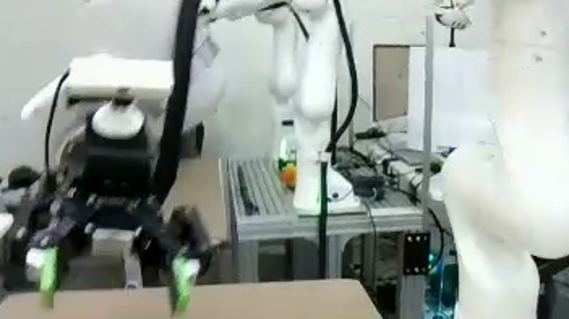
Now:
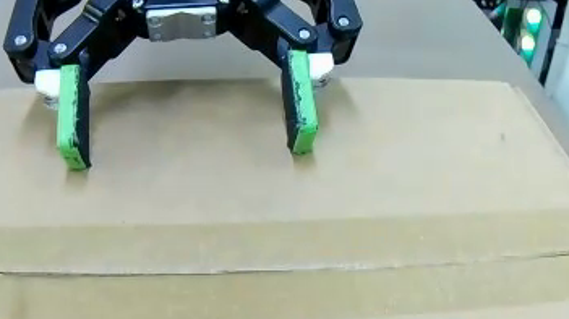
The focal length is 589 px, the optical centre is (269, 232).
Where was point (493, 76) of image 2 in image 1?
out of view
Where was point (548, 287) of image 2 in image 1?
out of view
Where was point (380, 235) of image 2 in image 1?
out of view
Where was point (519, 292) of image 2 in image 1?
out of view
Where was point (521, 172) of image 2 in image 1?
out of view
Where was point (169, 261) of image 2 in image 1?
out of view
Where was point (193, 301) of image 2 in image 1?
out of view
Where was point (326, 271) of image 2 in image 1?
out of view
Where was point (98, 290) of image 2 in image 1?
out of view
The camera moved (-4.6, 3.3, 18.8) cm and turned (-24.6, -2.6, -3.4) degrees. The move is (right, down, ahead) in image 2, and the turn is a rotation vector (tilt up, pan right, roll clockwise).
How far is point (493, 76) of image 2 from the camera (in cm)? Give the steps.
Same point in image 1: out of view, so can't triangulate
Depth: about 50.5 cm
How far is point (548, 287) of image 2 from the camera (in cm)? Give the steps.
Same point in image 1: out of view, so can't triangulate
Depth: about 18.4 cm
